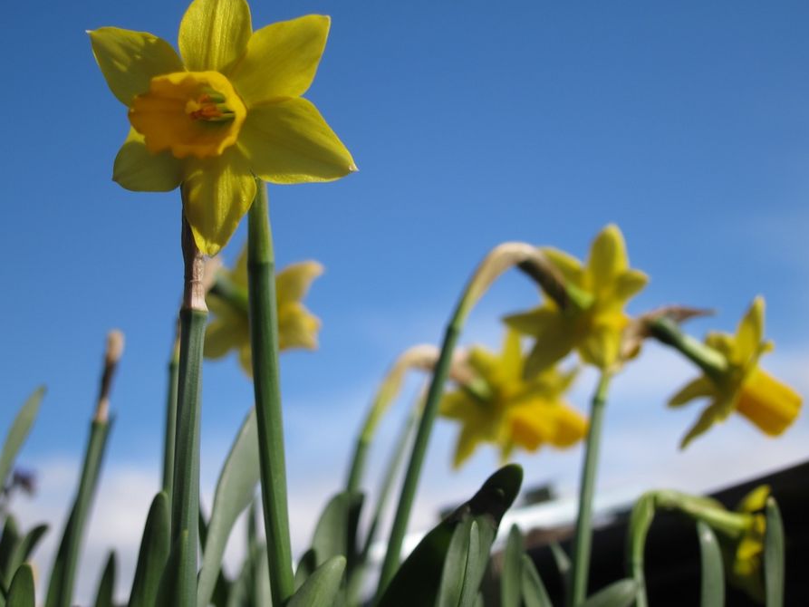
Am I right that the yellow daffodil petal at (x=293, y=144) is closer to the camera than the green leaf at (x=10, y=454), or not? Answer yes or no. Answer: yes
The green flower stem at (x=170, y=412) — depth? Answer: approximately 41.9 cm
Is the separation between point (x=195, y=274) and the camera under 14 cm? Answer yes or no. Answer: no
Which is the more distant of point (x=131, y=86) and point (x=226, y=334)? Answer: point (x=226, y=334)
For the log: distance between the green flower stem at (x=170, y=412) and the yellow daffodil petal at (x=293, y=144)? Answer: approximately 11.5 cm
From the green leaf at (x=10, y=454), how far is point (x=131, y=86)? Answer: approximately 15.6 cm
Checking: how far is point (x=137, y=76) from point (x=226, y=334)? Answer: approximately 21.2 cm
